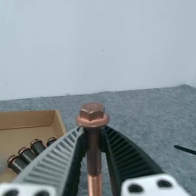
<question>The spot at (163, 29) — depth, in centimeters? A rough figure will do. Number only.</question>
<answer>55</answer>
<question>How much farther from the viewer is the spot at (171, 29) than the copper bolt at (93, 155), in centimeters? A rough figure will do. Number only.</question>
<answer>44</answer>
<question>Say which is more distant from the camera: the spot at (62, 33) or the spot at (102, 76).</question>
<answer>spot at (102, 76)</answer>
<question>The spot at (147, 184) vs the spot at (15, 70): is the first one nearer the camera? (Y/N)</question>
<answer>Y</answer>
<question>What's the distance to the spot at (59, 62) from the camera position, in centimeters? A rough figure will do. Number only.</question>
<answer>45</answer>
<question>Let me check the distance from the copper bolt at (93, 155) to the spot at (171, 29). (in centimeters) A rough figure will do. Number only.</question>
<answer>56</answer>
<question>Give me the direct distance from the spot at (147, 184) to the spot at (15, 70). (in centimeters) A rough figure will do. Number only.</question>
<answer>41</answer>
